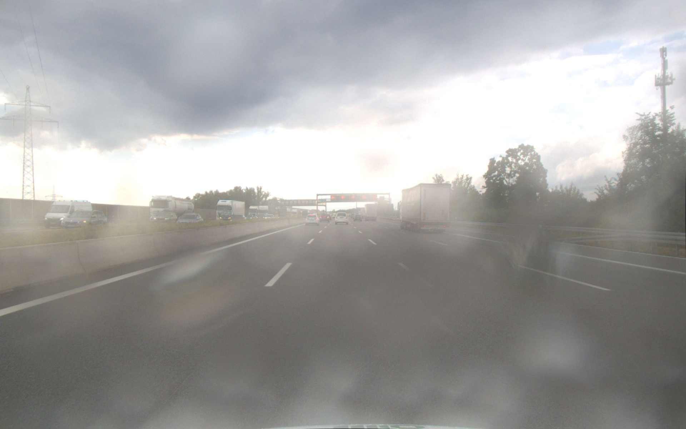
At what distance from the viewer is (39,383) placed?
523cm

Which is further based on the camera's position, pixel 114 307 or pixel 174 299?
pixel 174 299

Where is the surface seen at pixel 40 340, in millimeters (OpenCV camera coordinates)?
(-3757, 1506, 7047)

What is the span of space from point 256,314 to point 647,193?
1287 inches

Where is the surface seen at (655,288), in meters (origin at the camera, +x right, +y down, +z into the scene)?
(6.51, 1.56, 12.23)

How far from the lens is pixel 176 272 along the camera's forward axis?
1508 centimetres

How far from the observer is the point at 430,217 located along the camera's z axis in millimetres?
46840

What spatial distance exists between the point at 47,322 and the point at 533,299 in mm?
8054

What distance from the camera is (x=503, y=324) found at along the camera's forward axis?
8.13m

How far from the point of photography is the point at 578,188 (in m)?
49.6

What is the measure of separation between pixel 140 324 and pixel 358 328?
3010mm

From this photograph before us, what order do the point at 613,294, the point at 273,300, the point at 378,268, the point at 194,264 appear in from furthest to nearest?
the point at 194,264
the point at 378,268
the point at 613,294
the point at 273,300

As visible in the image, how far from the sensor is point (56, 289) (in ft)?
38.1

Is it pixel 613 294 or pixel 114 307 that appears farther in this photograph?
pixel 613 294

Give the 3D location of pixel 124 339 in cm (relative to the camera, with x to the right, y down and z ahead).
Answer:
(-276, 150, 709)

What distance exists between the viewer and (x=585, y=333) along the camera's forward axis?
7574 millimetres

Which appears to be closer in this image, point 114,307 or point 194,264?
point 114,307

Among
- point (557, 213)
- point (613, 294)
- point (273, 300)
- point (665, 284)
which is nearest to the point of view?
point (273, 300)

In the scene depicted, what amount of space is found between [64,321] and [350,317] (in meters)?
4.09

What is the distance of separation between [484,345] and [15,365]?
506 centimetres

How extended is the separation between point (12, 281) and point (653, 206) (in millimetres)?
33813

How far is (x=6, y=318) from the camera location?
333 inches

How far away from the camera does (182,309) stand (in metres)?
9.31
